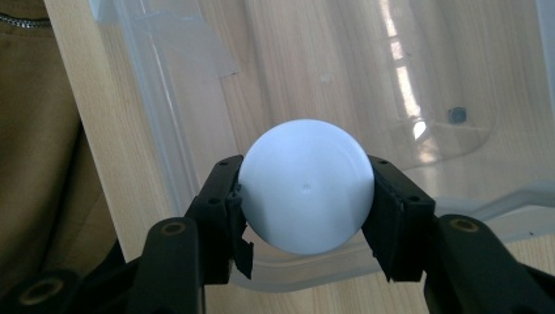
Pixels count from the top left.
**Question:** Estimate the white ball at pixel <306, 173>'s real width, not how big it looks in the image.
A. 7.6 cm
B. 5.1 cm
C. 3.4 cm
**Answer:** C

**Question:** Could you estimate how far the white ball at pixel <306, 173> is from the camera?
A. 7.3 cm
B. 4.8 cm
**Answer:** A

